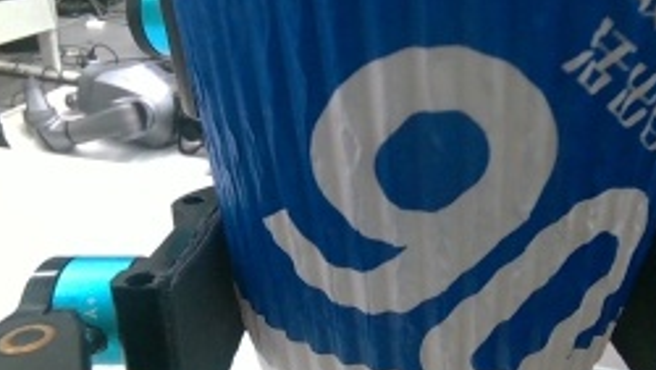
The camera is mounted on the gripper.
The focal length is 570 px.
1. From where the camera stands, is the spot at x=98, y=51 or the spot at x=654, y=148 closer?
The spot at x=654, y=148
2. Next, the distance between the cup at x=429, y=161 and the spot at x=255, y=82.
1.9 cm
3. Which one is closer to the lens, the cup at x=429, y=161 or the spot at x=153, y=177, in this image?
The cup at x=429, y=161
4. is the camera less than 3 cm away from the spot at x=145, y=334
No
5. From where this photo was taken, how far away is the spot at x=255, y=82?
5.9 cm
